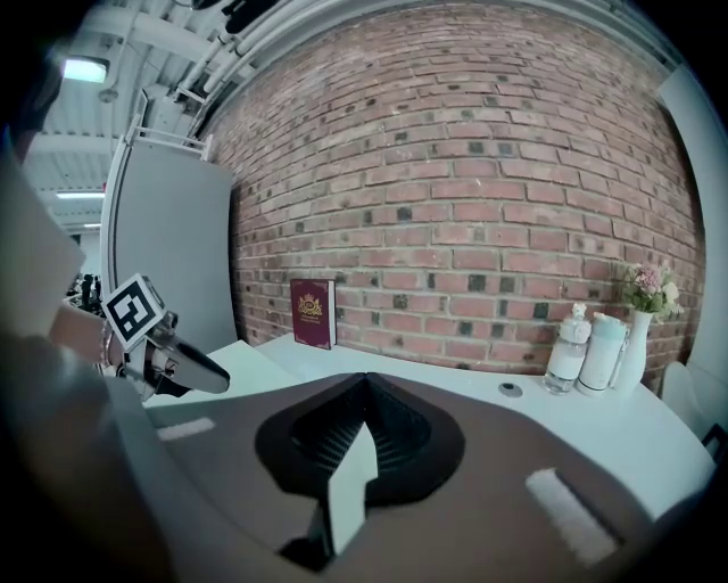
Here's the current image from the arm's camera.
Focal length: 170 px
Tell me which of the point at x=317, y=368 and the point at x=321, y=288 is more distant from the lens. Use a full sentence.
Answer:
In terms of distance to the camera, between the point at x=317, y=368 and the point at x=321, y=288 the larger belongs to the point at x=321, y=288.
What is the depth value of the point at x=489, y=251? Tell me briefly.
Answer:
The depth of the point at x=489, y=251 is 34.9 cm.
Out of the point at x=503, y=236 and the point at x=347, y=437, which one is the farther away? Use a full sentence.
Answer:
Of the two, the point at x=503, y=236 and the point at x=347, y=437, the farther is the point at x=503, y=236.
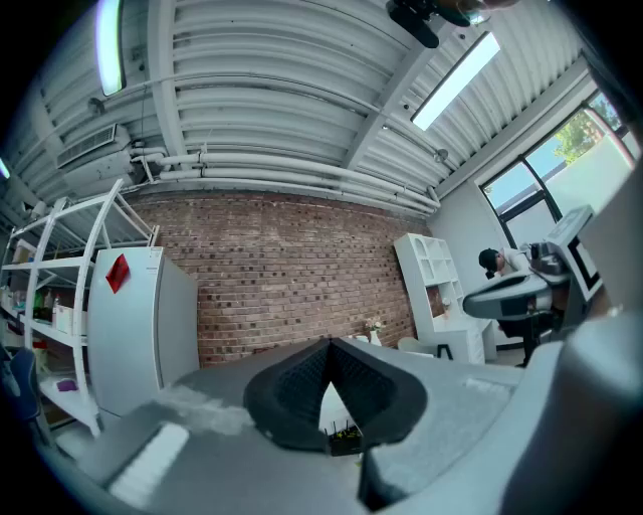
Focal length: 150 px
Tell me which of the point at x=265, y=200 and the point at x=443, y=164 is more distant from the lens. Use a full sentence.
Answer:
In terms of distance to the camera, between the point at x=265, y=200 and the point at x=443, y=164 the larger belongs to the point at x=443, y=164.
What is the depth value of the point at x=399, y=239? Tell me briefly.
Answer:
The depth of the point at x=399, y=239 is 175.1 cm.
Out of the point at x=333, y=217 and the point at x=199, y=275, which one is the farther away? Use a full sentence.
Answer:
Of the two, the point at x=333, y=217 and the point at x=199, y=275, the farther is the point at x=333, y=217.
